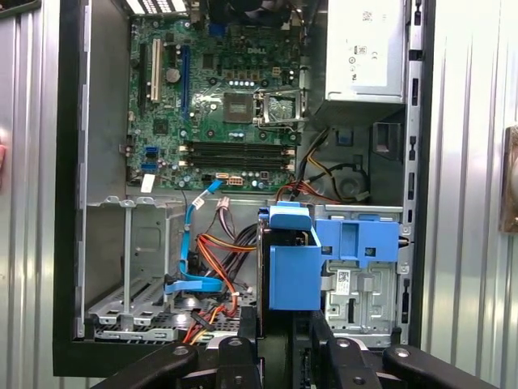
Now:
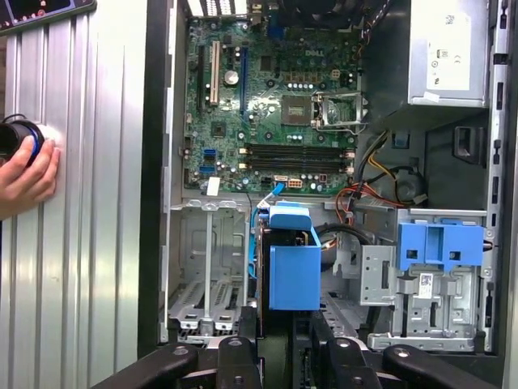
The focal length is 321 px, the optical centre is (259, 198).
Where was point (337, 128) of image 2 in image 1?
[279, 125]
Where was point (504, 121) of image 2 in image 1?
[419, 116]
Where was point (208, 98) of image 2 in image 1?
[149, 96]
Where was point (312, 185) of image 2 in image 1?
[254, 183]
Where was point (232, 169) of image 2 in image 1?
[174, 167]
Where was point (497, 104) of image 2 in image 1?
[412, 99]
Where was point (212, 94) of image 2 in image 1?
[153, 92]
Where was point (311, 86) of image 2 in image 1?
[252, 83]
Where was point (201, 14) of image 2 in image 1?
[142, 13]
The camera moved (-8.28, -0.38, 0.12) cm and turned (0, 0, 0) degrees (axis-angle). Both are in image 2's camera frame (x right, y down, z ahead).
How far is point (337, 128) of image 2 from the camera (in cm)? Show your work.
Same point in image 1: (279, 125)
Lens distortion: small
Without the rotation = (279, 125) rotated by (0, 0, 0) degrees = (279, 125)
Disparity in x = 279 − 337 = -58 px
Pixels from centre = 279 − 259 = 20 px
Depth = (focal length × move right − pixels from centre × move ahead) / disparity = (321 × (-8.28) − 20 × 0.12) / (-58) = (-2657.88 − 2.4) / (-58) = -2660.28 / (-58) = 45.9 cm
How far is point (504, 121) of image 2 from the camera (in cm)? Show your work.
Same point in image 1: (419, 116)
Lens distortion: small
Without the rotation = (419, 116) rotated by (0, 0, 0) degrees = (419, 116)
Disparity in x = 419 − 504 = -85 px
Pixels from centre = 419 − 259 = 160 px
Depth = (focal length × move right − pixels from centre × move ahead) / disparity = (321 × (-8.28) − 160 × 0.12) / (-85) = (-2657.88 − 19.2) / (-85) = -2677.08 / (-85) = 31.5 cm
